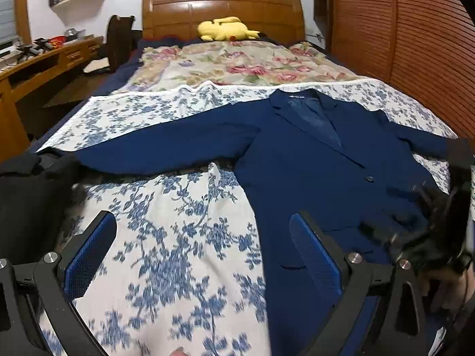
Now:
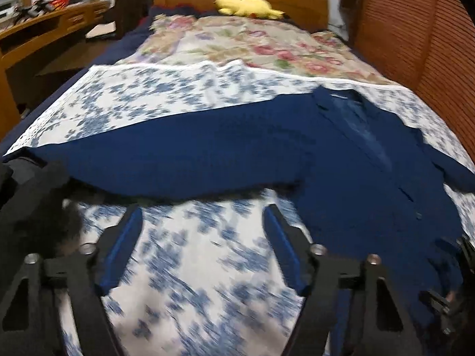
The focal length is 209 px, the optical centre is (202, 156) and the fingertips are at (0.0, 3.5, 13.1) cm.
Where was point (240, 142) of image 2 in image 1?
[197, 137]
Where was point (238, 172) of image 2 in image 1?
[192, 155]
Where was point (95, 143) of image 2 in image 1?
[97, 148]
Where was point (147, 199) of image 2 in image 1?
[131, 177]
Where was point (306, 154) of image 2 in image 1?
[245, 138]
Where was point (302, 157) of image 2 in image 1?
[242, 140]
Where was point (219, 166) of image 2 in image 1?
[179, 153]
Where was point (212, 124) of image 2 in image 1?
[179, 128]
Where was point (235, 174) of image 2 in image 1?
[190, 156]
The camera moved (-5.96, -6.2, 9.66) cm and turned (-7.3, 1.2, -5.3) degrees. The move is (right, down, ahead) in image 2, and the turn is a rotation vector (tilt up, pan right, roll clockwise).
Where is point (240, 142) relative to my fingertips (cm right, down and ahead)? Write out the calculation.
In image 1: (197, 137)
Lens distortion: small
Corrected for the turn = (197, 137) rotated by (7.3, -1.2, 5.3) degrees = (196, 109)
Parallax in x = 196 - 240 = -44 px
Pixels from centre = 196 - 202 = -6 px
Depth = (focal length * move right - pixels from centre * move ahead) / parallax = (209 * (-5.96) - (-6) * 9.66) / (-44) = (-1245.64 - (-57.96)) / (-44) = -1187.68 / (-44) = 27.0 cm
Right of the camera = (x - centre x) * depth / focal length = (240 - 202) * 27.0 / 209 = 4.9 cm
Down from the camera = (y - centre y) * depth / focal length = (142 - 156) * 27.0 / 209 = -1.8 cm
From the fingertips = (right, down, depth) - fingertips = (4.9, -1.8, 27.0) - (0.0, 3.5, 13.1) = (4.9, -5.3, 13.9) cm
If I closed now, would that point be between the fingertips? no
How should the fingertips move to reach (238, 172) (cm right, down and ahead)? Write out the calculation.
In image 1: (192, 155)
Lens distortion: small
Corrected for the turn = (192, 155) rotated by (7.3, -1.2, 5.3) degrees = (189, 127)
Parallax in x = 189 - 238 = -49 px
Pixels from centre = 189 - 202 = -13 px
Depth = (focal length * move right - pixels from centre * move ahead) / parallax = (209 * (-5.96) - (-13) * 9.66) / (-49) = (-1245.64 - (-125.58)) / (-49) = -1120.06 / (-49) = 22.9 cm
Right of the camera = (x - centre x) * depth / focal length = (238 - 202) * 22.9 / 209 = 3.9 cm
Down from the camera = (y - centre y) * depth / focal length = (172 - 156) * 22.9 / 209 = 1.8 cm
From the fingertips = (right, down, depth) - fingertips = (3.9, 1.8, 22.9) - (0.0, 3.5, 13.1) = (3.9, -1.7, 9.8) cm
If I closed now, would that point be between the fingertips? no
